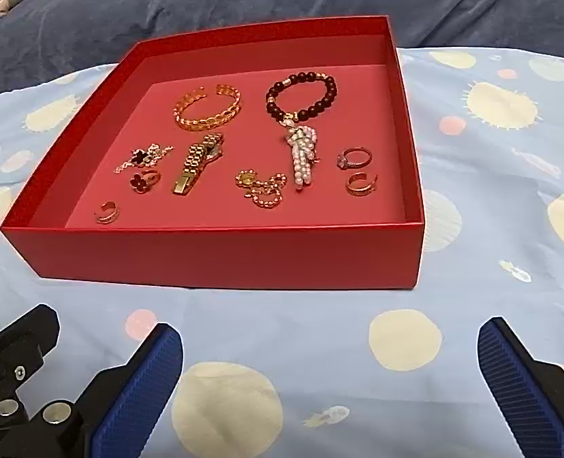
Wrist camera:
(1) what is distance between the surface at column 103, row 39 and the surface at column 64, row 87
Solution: roughly 0.516 metres
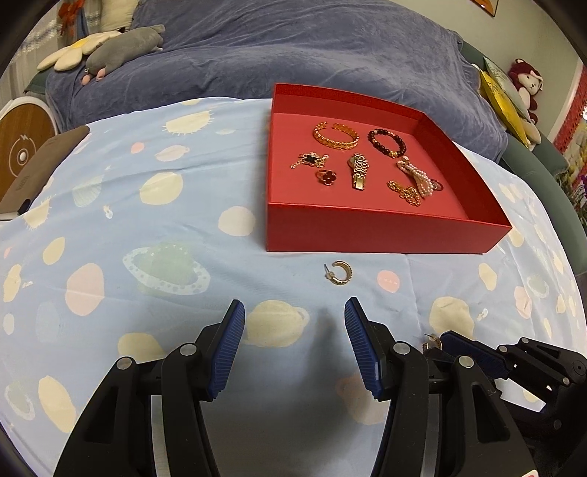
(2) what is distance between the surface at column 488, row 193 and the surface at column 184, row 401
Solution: roughly 0.301 metres
